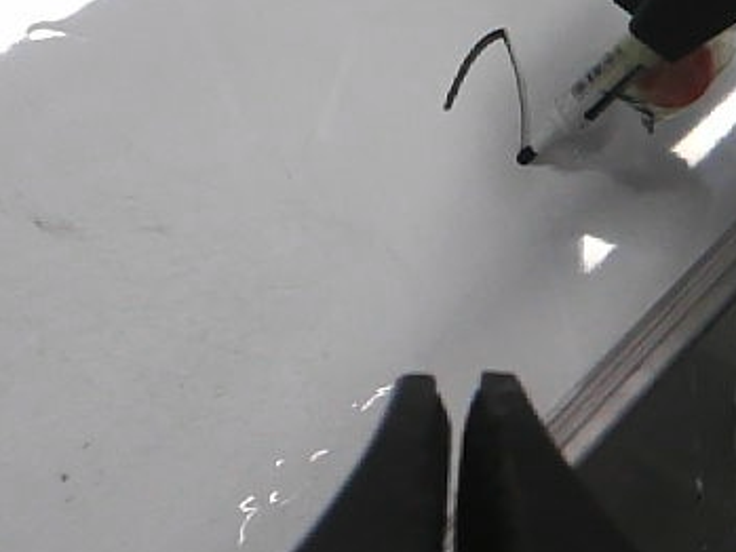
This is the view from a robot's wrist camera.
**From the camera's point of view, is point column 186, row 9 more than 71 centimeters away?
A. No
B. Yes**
A

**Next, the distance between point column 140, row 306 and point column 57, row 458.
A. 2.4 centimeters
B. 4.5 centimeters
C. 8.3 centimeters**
B

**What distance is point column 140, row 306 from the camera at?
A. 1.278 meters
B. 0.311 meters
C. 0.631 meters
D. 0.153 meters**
B

